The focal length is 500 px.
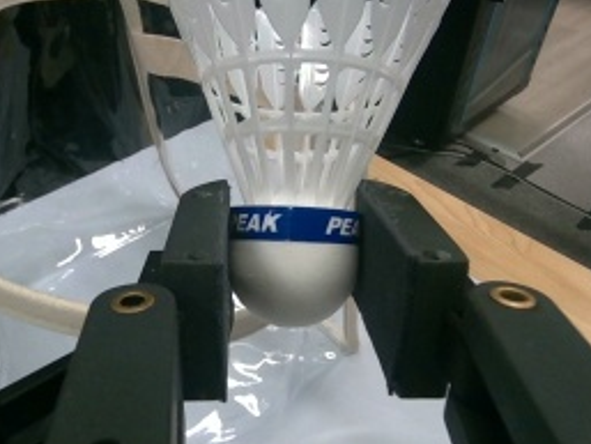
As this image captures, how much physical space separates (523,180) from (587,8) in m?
1.831

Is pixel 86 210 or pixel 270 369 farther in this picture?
pixel 86 210

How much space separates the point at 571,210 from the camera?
1.619m

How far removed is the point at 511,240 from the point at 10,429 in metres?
0.472

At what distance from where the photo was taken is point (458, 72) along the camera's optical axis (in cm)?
153.7

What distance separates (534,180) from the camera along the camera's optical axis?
172.7cm

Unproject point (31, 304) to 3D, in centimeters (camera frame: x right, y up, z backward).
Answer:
(-5.7, -1.8, -10.3)

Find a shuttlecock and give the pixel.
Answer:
(297, 132)

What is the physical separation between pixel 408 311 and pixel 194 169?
1.486 ft

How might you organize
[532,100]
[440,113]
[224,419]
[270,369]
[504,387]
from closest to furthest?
[504,387], [224,419], [270,369], [440,113], [532,100]

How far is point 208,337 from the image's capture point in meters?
0.076

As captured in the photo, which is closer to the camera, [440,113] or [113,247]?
[113,247]

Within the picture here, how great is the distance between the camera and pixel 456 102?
5.363 feet

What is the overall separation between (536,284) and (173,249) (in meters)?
0.422

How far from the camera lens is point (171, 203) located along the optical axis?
1.504 ft

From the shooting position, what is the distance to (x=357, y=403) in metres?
0.323

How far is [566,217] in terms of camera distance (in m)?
1.593

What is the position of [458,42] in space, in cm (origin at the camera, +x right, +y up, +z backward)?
(46.2, 51.1, -147.4)
